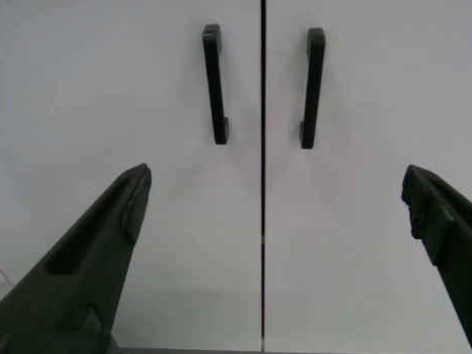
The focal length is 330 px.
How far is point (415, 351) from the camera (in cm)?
62.4
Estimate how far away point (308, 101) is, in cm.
28.0
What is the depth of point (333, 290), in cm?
50.3
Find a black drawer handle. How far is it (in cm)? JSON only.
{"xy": [213, 30], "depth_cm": 25.2}
